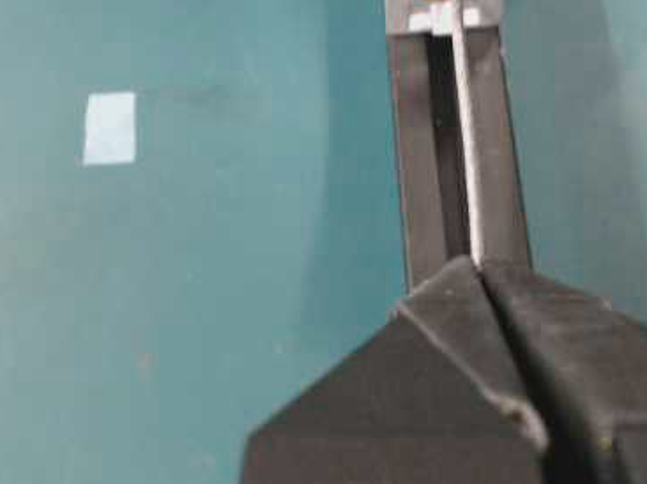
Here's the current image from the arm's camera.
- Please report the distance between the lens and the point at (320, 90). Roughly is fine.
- approximately 24 cm
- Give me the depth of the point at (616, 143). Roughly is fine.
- approximately 23 cm
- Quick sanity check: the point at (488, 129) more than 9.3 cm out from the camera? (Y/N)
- Y
